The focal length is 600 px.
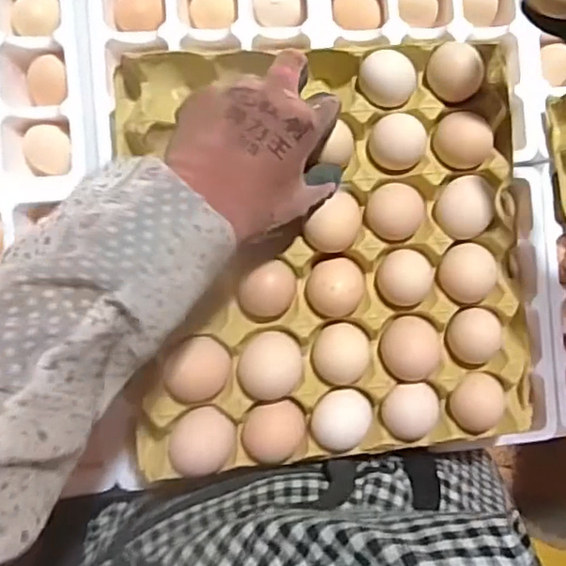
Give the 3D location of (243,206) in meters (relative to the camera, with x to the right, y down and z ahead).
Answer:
(-0.018, -0.044, 0.337)

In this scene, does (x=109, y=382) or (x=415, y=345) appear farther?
(x=415, y=345)

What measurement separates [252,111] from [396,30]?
0.223 m

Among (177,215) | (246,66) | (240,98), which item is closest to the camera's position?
(177,215)

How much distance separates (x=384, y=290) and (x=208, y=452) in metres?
0.159

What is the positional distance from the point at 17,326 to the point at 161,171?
9.5 cm

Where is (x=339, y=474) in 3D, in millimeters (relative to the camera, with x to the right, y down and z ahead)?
(46, 133, 454)

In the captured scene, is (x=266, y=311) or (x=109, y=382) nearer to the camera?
(x=109, y=382)

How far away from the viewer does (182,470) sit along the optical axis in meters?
0.441

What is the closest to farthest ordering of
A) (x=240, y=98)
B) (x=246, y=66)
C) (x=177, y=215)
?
(x=177, y=215), (x=240, y=98), (x=246, y=66)

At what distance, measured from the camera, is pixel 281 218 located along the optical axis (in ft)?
1.187

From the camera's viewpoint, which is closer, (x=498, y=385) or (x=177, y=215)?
(x=177, y=215)

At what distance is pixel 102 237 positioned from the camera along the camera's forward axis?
306mm

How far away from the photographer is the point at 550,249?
49.7 cm

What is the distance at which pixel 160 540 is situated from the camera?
0.440 meters

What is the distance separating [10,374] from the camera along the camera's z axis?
0.955 ft

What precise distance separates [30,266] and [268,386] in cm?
19.0

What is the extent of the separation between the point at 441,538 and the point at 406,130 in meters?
0.263

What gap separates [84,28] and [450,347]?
0.382 metres

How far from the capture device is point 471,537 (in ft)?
0.867

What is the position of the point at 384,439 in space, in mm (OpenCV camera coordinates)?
(75, 107, 434)

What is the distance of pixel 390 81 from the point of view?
0.409m

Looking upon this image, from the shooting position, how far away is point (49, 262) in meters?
0.298
